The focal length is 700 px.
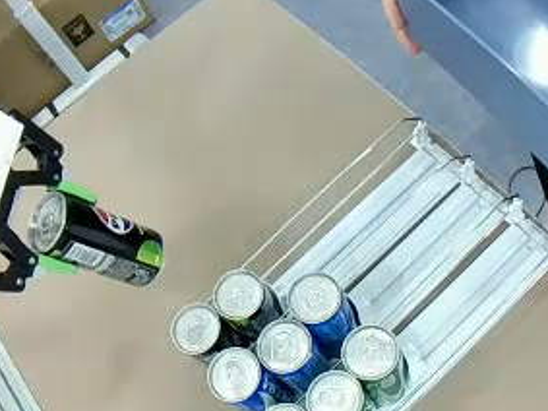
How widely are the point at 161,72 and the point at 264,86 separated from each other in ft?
0.547

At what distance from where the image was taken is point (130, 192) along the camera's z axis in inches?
36.32

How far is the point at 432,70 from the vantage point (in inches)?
76.20

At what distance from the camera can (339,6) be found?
6.892ft

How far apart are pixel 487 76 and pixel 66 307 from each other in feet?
1.965

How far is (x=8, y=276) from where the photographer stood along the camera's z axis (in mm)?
495

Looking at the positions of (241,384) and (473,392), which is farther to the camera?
(473,392)

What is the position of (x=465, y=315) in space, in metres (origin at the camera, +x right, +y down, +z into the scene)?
(0.207, 0.118, 0.729)

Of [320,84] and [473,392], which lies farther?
[320,84]

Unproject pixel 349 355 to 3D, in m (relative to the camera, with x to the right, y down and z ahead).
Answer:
(0.066, 0.133, 0.605)

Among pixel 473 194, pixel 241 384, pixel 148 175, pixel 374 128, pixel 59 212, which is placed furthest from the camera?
pixel 148 175

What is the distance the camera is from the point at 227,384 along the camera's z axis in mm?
622

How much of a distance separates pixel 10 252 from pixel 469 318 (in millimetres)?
476

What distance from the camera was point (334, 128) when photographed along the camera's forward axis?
0.879 meters

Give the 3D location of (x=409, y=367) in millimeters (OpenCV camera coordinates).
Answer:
(143, 172, 720)

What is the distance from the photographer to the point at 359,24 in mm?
2057

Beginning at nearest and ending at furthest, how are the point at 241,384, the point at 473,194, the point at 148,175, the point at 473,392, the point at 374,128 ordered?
1. the point at 241,384
2. the point at 473,392
3. the point at 473,194
4. the point at 374,128
5. the point at 148,175

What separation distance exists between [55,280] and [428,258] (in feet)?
1.590

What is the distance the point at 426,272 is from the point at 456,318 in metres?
0.063

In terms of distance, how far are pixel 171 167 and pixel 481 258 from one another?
1.372ft

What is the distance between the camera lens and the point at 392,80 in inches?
76.74

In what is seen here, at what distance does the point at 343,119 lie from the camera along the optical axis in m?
0.882

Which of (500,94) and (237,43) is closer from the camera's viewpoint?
(500,94)
